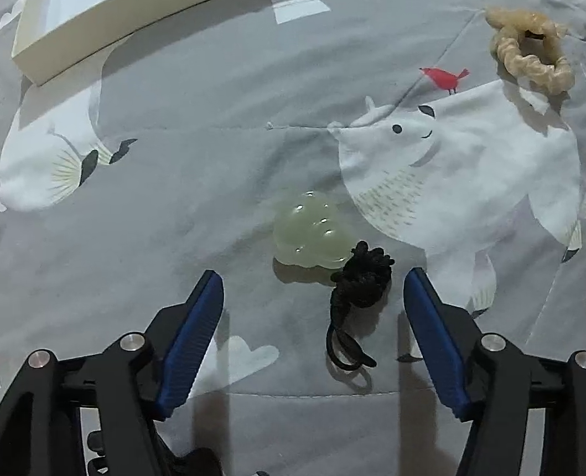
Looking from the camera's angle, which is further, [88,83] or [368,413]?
[88,83]

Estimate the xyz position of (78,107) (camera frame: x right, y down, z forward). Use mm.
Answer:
(-131, -73, 166)

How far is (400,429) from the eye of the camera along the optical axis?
0.12 m

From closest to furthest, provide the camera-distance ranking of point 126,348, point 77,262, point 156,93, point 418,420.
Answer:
point 126,348 < point 418,420 < point 77,262 < point 156,93

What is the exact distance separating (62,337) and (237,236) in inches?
4.12

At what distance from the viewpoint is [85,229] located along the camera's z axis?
0.15 metres

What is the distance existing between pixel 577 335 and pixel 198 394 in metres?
0.18

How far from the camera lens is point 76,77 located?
173mm

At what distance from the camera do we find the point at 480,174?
14.7 centimetres

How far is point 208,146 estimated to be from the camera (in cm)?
15.6

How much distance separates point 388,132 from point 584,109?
151 millimetres

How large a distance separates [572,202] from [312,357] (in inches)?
6.24

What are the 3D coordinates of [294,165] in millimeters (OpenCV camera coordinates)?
(0, -32, 151)

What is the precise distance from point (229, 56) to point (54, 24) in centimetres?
18.1

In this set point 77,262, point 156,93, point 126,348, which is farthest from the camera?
point 156,93

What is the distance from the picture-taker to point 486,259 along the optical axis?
138mm

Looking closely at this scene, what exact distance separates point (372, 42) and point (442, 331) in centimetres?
16.2

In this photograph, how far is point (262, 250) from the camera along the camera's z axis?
143mm

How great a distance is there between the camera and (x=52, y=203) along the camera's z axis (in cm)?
15.2

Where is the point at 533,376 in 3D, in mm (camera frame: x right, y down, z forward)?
(56, 36, 62)

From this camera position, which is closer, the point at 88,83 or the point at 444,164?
the point at 444,164

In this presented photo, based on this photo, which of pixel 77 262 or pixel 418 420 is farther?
pixel 77 262

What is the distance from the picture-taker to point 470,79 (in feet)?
0.53
